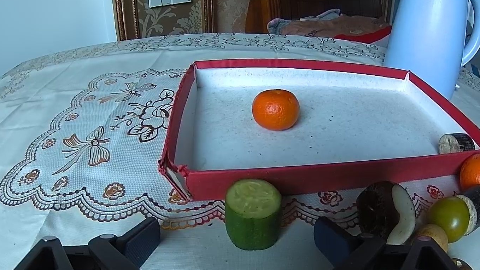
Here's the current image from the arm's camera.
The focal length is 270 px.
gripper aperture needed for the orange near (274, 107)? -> Maybe 4.3 centimetres.
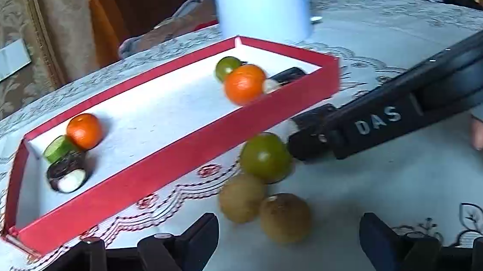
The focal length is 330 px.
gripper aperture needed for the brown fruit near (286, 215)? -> Maybe 2.7 centimetres.
